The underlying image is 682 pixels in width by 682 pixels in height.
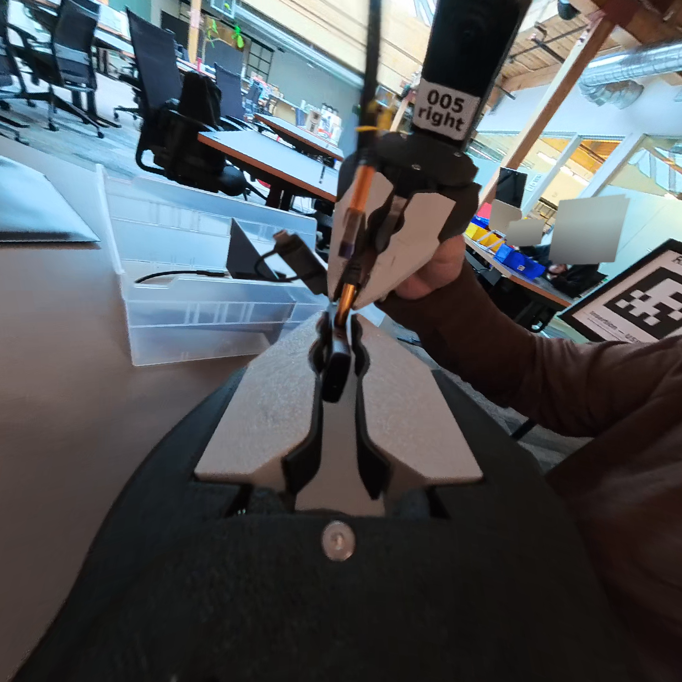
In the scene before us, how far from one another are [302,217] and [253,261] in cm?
15.0

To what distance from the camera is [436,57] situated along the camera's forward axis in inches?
6.51

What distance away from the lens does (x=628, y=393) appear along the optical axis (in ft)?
1.040

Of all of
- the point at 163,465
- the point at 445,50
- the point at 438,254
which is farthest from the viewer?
the point at 438,254

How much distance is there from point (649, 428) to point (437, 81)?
0.369 m

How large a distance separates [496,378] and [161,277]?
0.448 m

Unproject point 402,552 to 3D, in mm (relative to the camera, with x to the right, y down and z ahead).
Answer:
(10, 36, 48)

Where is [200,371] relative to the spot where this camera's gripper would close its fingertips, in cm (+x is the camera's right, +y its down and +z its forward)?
(-13.6, 4.4, 12.5)

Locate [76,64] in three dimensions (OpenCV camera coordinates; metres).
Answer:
(-2.327, -2.436, 2.518)

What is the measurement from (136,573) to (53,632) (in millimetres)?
11

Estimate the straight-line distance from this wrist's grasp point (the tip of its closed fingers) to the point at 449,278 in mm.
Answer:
142

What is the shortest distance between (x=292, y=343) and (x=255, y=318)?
184 millimetres

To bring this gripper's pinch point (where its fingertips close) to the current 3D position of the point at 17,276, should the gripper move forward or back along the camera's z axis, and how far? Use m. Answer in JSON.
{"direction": "forward", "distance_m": 0.124}

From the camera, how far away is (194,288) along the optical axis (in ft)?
0.720

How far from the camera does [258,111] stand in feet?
15.875

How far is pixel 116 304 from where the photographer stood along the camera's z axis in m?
0.300

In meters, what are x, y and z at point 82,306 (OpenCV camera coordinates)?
(-0.254, -0.034, 0.281)

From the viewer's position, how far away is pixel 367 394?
0.281 feet

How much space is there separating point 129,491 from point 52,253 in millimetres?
402

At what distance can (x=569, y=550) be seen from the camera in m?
0.052

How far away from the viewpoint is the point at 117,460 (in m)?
0.195

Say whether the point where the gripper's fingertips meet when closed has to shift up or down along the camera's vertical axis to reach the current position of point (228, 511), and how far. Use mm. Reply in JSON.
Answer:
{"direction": "down", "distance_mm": 49}

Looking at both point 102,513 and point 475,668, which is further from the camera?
point 102,513

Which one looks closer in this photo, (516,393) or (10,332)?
(10,332)

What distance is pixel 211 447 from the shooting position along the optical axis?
0.229ft

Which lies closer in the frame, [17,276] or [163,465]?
[163,465]

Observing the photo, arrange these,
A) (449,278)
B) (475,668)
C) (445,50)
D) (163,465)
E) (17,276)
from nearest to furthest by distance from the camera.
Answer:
(475,668) < (163,465) < (445,50) < (449,278) < (17,276)
